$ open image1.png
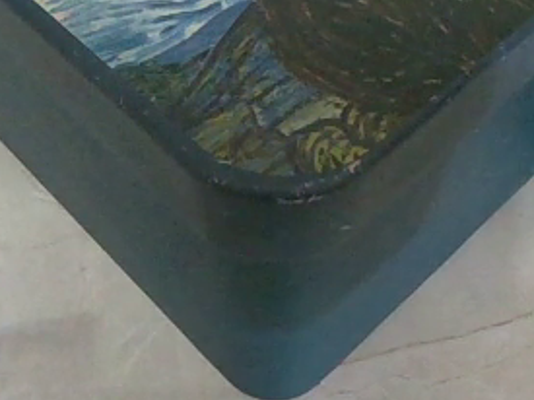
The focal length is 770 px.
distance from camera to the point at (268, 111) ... 0.096 meters.
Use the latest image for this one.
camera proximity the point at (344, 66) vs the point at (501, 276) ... The point at (344, 66).
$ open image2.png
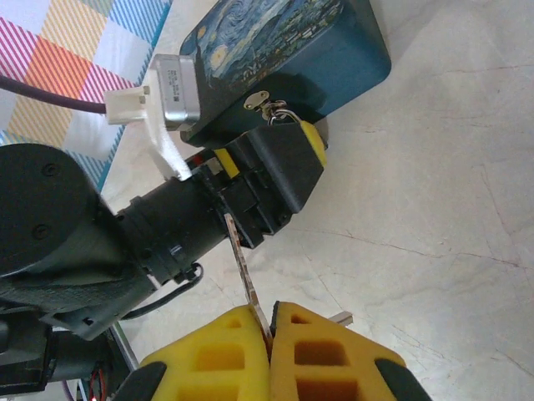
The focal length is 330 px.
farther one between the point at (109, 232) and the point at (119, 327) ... The point at (119, 327).
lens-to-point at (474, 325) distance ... 0.174 meters.
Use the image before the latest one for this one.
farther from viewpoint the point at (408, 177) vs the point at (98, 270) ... The point at (98, 270).
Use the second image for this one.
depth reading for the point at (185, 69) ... 0.211 meters.
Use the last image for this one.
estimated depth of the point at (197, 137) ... 0.280 meters.
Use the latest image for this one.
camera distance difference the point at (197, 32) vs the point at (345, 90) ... 0.067 meters.
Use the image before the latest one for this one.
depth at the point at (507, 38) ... 0.103 meters.
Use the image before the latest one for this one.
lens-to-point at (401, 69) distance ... 0.100 meters.
